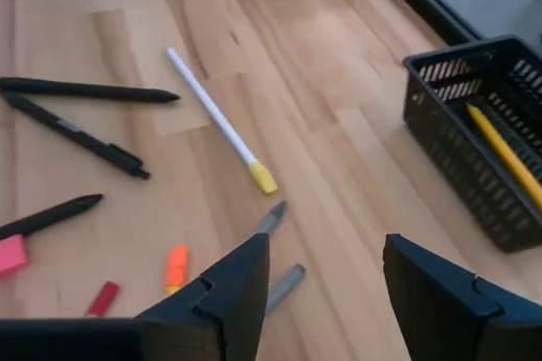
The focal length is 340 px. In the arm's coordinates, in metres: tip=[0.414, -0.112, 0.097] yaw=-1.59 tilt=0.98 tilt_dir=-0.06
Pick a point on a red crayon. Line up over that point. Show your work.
Red crayon: pixel (101, 298)
Going straight down, the gripper lands at: (305, 326)
Offset right in the image ≈ -0.113 m
Offset up in the image ≈ 0.010 m
Image right, in the arm's axes = (cos(yaw), sin(yaw)) = (cos(-1.59), sin(-1.59)) = (-0.019, -1.000)
Image up, in the arm's axes = (-sin(yaw), cos(yaw)) = (1.000, -0.019)
Move = offset right · image right + offset up · image up = -0.113 · (-0.019, -1.000) + 0.010 · (1.000, -0.019) = (0.012, 0.113) m
Target = tip + move = (0.414, -0.112) + (0.012, 0.113) = (0.426, 0.001) m
Length of the move = √(0.012² + 0.113²) = 0.114 m
Already lined up (within 0.02 m)? 0.114 ≥ 0.02, so no
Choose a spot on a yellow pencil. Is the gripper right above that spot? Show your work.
Yellow pencil: pixel (521, 169)
Going straight down, the gripper lands at: (305, 326)
Offset right in the image ≈ 0.131 m
Offset up in the image ≈ 0.086 m
Image right, in the arm's axes = (cos(yaw), sin(yaw)) = (cos(-1.59), sin(-1.59)) = (-0.019, -1.000)
Image up, in the arm's axes = (-sin(yaw), cos(yaw)) = (1.000, -0.019)
Move = offset right · image right + offset up · image up = 0.131 · (-0.019, -1.000) + 0.086 · (1.000, -0.019) = (0.084, -0.133) m
Target = tip + move = (0.414, -0.112) + (0.084, -0.133) = (0.498, -0.245) m
Length of the move = √(0.084² + (-0.133)²) = 0.157 m
Lined up (within 0.02 m)? 0.157 ≥ 0.02, so no
